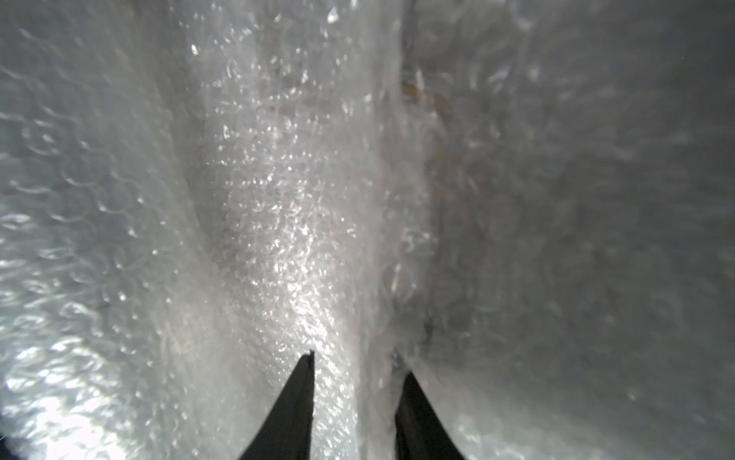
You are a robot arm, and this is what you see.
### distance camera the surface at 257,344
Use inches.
5.6 inches

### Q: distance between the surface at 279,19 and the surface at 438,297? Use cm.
9.6 centimeters

